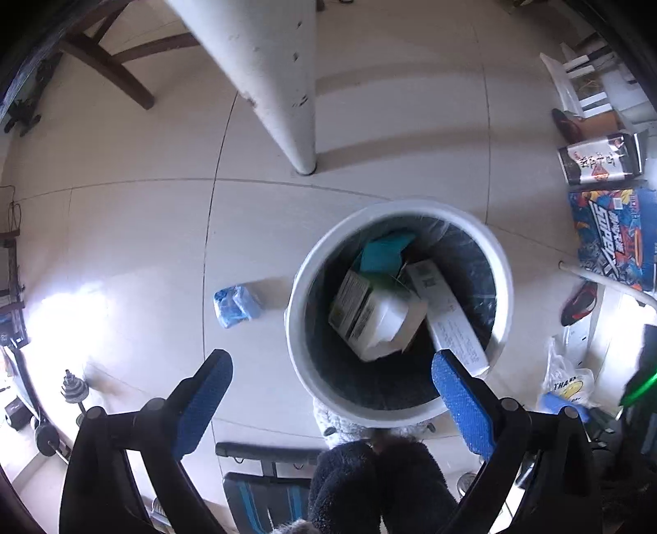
Question: Need depth of the surface at 460,226 from the camera.
Answer: 224 mm

Question: Give me the range from the camera to the bin at 299,287.
Answer: 222 mm

Question: Please tell me the depth of the long white box as seen from the camera.
Answer: 274 mm

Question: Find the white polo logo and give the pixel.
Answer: not in view

